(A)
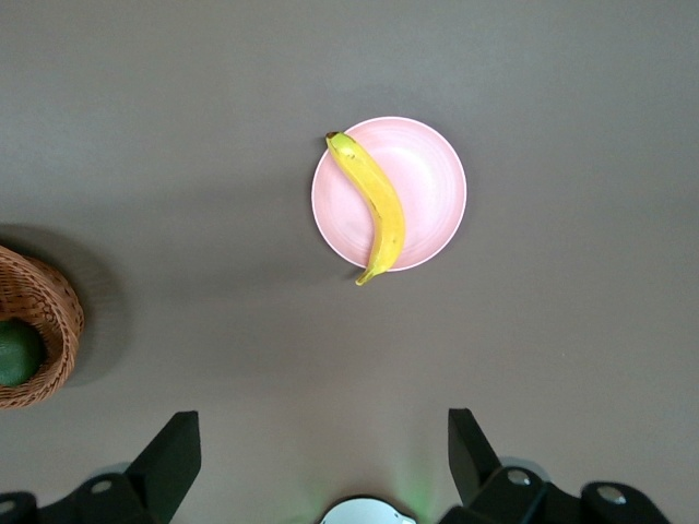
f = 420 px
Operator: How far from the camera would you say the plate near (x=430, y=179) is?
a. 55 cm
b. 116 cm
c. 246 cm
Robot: a.
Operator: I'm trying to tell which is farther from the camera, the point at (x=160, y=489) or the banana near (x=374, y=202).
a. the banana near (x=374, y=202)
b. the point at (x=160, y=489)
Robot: a.
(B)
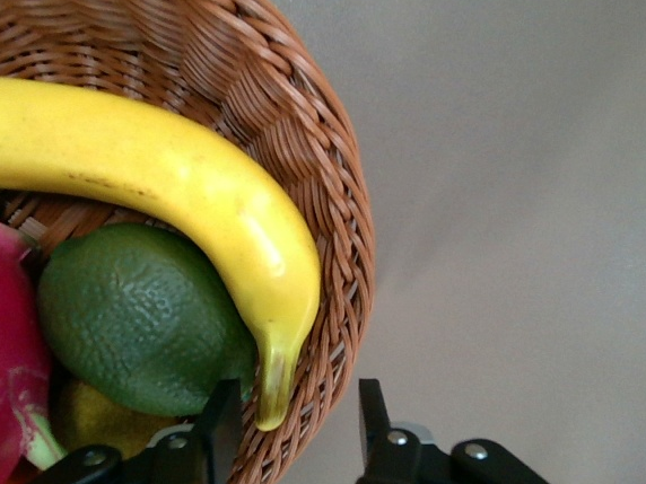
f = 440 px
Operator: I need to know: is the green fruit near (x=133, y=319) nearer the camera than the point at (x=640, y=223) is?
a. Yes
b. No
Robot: a.
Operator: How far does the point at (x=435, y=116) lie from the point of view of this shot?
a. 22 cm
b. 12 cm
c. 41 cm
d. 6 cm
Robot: a.
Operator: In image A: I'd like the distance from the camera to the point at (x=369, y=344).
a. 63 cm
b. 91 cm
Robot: a.
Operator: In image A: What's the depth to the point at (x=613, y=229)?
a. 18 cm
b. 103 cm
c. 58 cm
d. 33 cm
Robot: c.
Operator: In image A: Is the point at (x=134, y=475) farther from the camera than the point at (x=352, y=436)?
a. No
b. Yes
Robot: a.
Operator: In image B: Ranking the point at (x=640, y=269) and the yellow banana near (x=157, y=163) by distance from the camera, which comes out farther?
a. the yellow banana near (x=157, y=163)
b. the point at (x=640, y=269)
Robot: b.
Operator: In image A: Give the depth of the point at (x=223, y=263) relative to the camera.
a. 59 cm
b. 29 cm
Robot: a.
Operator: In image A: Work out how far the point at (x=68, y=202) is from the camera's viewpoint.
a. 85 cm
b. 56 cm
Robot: b.
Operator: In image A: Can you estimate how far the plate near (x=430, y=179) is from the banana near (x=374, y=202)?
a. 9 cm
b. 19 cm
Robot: a.
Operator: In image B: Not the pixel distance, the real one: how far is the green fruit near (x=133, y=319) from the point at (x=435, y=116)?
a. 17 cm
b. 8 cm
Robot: a.
